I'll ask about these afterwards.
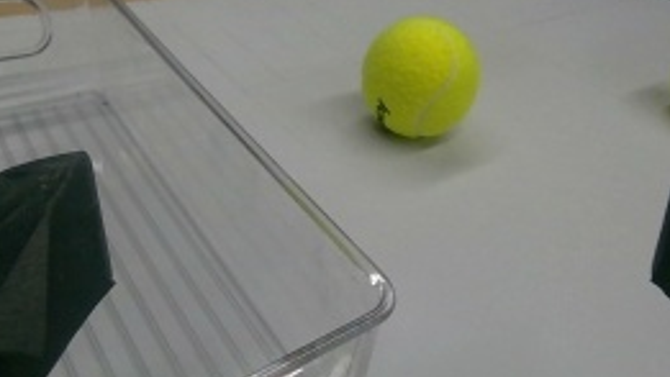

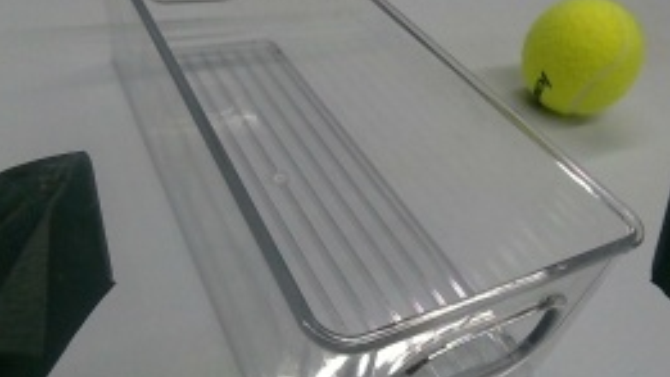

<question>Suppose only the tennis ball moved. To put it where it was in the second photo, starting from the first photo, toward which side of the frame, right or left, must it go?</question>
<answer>right</answer>
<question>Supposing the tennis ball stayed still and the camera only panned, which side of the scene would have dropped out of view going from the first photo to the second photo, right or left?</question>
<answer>right</answer>
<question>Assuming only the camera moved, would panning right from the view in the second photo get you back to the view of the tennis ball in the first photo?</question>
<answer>yes</answer>
